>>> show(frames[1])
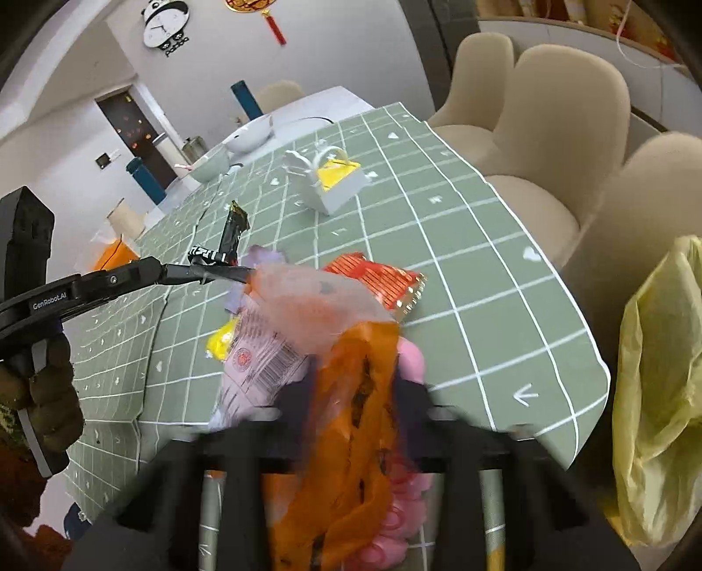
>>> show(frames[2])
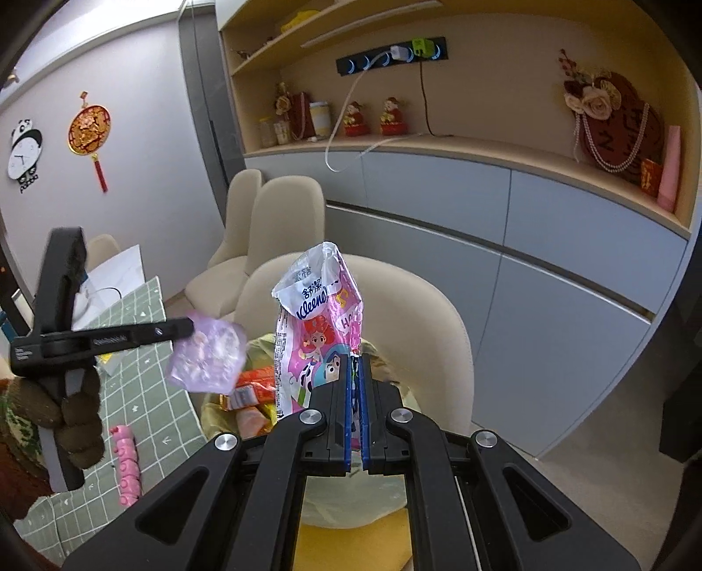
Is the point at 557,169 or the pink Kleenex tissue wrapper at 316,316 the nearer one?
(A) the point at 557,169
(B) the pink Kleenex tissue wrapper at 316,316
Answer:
B
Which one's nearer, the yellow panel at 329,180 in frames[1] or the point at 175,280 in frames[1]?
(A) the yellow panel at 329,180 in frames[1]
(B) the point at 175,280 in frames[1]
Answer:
B
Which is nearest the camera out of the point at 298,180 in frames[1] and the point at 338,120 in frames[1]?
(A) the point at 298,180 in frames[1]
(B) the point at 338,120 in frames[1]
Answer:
A
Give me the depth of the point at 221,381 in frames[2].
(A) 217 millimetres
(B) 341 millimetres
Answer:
A
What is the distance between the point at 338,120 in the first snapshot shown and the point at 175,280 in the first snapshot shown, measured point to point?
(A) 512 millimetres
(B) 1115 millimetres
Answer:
A
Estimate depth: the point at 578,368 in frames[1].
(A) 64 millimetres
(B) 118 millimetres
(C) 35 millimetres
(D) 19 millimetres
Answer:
B
